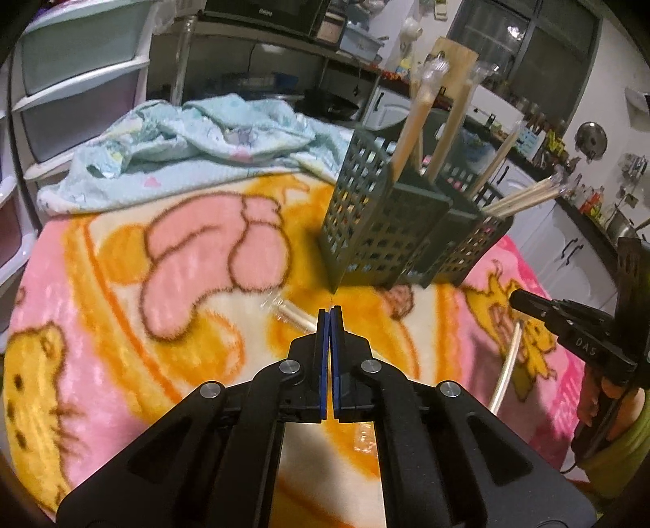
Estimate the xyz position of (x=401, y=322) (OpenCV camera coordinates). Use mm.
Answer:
(69, 53, 216)

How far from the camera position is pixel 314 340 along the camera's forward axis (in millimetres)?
96

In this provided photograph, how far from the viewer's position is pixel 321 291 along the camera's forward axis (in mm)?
212

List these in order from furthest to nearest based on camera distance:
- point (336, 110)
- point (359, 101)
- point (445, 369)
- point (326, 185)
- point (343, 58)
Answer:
point (359, 101) → point (336, 110) → point (343, 58) → point (326, 185) → point (445, 369)

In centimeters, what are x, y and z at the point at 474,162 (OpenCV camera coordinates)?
(80.0, -53.8, 109.4)

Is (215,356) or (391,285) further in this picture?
(391,285)

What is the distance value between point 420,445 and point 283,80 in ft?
3.748

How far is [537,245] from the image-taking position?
1047 millimetres

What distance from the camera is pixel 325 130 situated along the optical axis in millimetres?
391

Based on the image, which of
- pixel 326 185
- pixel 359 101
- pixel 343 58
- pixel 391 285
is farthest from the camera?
pixel 359 101

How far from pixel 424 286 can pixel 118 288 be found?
289 millimetres

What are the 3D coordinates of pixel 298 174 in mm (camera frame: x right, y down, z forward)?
(-37, -124, 333)

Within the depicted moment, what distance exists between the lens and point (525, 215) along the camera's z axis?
1093 mm

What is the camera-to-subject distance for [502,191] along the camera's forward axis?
111.2 cm

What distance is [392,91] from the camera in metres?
1.142

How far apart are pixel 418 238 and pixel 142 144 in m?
0.314

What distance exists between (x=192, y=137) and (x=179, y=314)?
233 mm

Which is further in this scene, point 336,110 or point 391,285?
point 336,110

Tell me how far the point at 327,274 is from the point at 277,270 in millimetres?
45

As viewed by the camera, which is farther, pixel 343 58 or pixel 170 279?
pixel 343 58

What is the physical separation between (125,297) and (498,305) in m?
0.415

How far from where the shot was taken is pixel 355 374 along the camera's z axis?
0.076m

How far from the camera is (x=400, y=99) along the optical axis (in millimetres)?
1151
